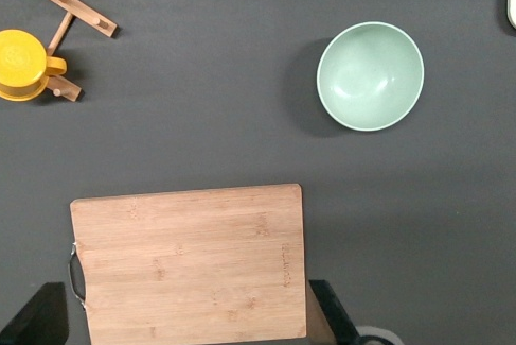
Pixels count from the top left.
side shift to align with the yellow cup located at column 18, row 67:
21.2 cm left
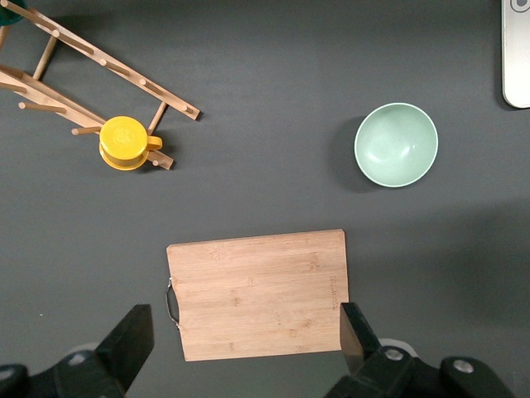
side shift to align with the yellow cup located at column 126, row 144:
20.1 cm left
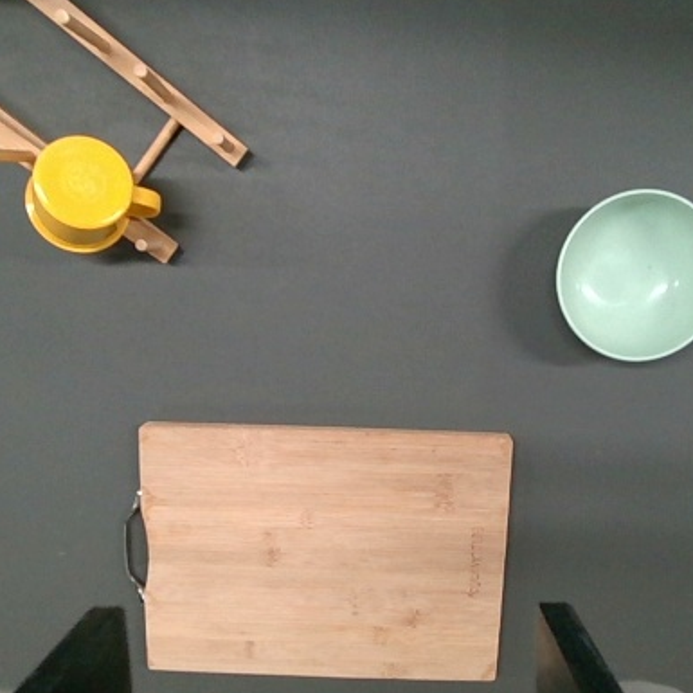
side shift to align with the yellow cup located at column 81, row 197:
19.9 cm left
